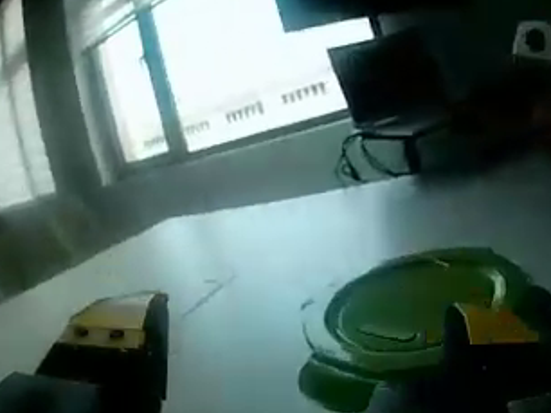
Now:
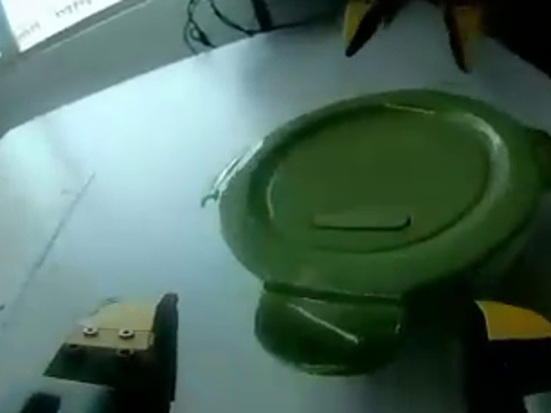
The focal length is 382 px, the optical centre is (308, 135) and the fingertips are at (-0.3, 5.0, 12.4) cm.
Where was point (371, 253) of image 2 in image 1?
[388, 351]
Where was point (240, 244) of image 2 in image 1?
[310, 333]
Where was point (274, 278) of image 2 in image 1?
[321, 352]
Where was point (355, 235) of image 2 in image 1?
[382, 340]
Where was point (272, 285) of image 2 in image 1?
[319, 356]
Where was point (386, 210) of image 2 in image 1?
[406, 327]
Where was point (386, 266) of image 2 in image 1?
[394, 358]
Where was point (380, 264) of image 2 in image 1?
[391, 357]
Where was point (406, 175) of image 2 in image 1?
[433, 310]
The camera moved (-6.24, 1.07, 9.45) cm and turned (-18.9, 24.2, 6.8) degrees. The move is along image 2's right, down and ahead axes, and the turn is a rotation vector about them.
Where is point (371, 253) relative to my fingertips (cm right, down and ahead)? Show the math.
Same point in image 1: (388, 351)
Lens distortion: too large to triangulate
Estimated depth ≈ 14.4 cm
Right of the camera ≈ 2.5 cm
Down from the camera ≈ 4.6 cm
Offset = (right, down, depth) − fingertips = (2.5, 4.6, 14.4) − (-0.3, 5.0, 12.4) = (2.8, -0.4, 2.0) cm
Between the fingers? no
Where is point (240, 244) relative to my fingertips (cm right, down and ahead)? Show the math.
Same point in image 1: (310, 333)
Lens distortion: too large to triangulate
Estimated depth ≈ 16.5 cm
Right of the camera ≈ -3.1 cm
Down from the camera ≈ 4.9 cm
Offset = (right, down, depth) − fingertips = (-3.1, 4.9, 16.5) − (-0.3, 5.0, 12.4) = (-2.8, -0.1, 4.1) cm
Between the fingers? no
